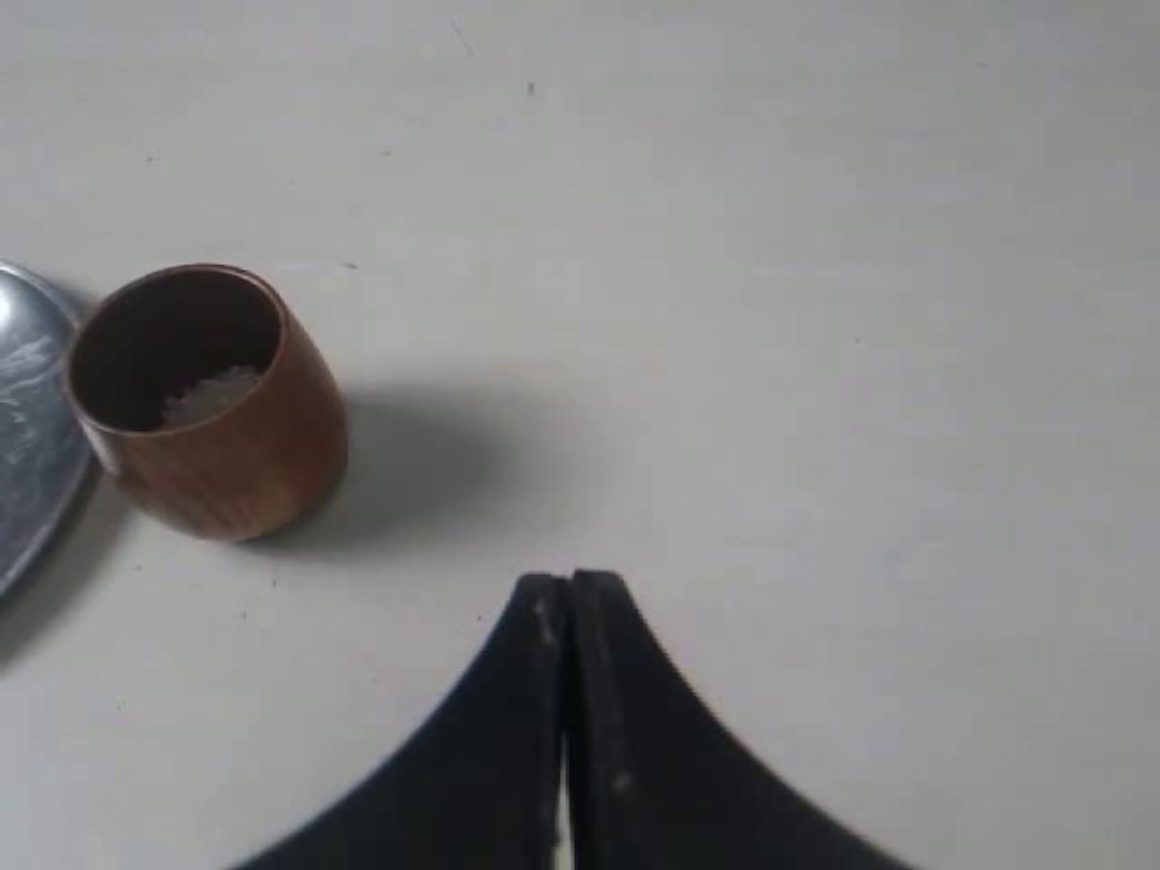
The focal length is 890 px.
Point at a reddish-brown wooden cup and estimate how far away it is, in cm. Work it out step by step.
Pixel: (231, 475)
Edge pixels: (145, 276), (271, 529)
Span in pixels = √((271 − 145)² + (529 − 276)²) = 283 px
Physical span ≈ 9.1 cm
Distance = focal length × physical span ÷ span in pixels = 890 × 9.1 ÷ 283 = 28.6 cm
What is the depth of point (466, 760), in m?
0.073
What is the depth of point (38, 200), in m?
0.421
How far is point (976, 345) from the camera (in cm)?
36.4
